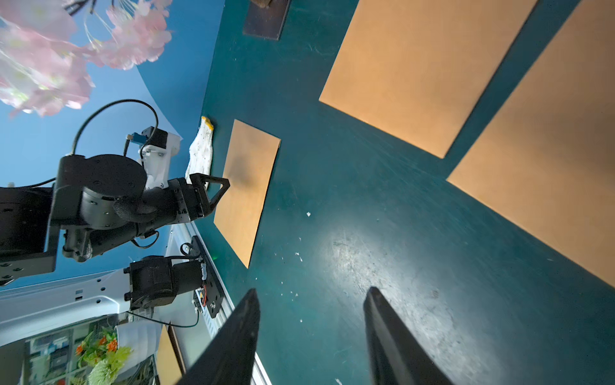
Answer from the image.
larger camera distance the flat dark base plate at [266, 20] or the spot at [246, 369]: The flat dark base plate at [266, 20].
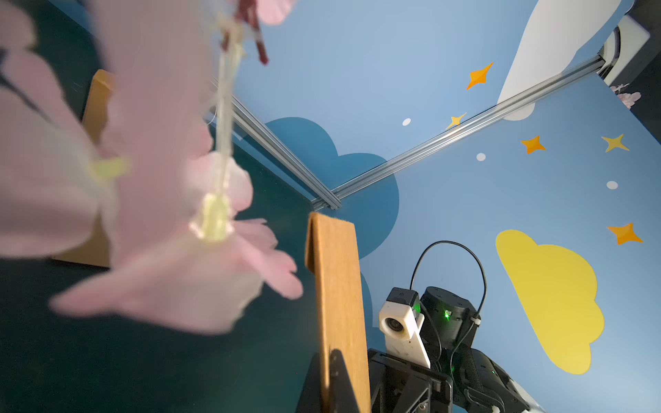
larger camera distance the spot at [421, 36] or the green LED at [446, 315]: The spot at [421, 36].
